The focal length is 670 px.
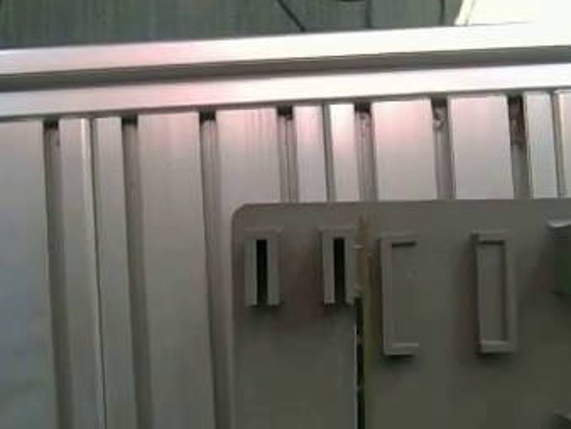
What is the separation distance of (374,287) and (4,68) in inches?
8.58

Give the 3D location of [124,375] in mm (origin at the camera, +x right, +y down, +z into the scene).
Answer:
(-81, 82, 339)

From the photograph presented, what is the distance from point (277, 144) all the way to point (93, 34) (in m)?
0.978

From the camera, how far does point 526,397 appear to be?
322 millimetres

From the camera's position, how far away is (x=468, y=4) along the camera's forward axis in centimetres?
120.5

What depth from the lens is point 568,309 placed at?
1.068ft

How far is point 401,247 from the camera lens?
0.322 meters

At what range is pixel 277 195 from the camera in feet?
1.124

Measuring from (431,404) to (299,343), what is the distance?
0.072 metres

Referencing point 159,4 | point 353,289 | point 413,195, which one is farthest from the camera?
point 159,4

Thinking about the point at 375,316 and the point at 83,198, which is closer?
the point at 375,316

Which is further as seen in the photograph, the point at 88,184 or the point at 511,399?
the point at 88,184

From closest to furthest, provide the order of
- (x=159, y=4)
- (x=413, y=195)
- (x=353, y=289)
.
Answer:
(x=353, y=289) < (x=413, y=195) < (x=159, y=4)

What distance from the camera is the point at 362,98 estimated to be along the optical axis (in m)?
0.347

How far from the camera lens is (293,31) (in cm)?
121.1

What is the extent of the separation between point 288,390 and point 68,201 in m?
0.147

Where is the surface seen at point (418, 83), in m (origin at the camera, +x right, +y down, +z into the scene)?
(0.069, -0.067, 0.346)

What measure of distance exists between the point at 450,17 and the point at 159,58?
3.168 ft

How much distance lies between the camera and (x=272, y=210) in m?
0.335

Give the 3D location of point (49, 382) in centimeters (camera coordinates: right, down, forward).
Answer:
(-11.8, 8.5, 33.9)

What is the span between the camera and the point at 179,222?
345 mm
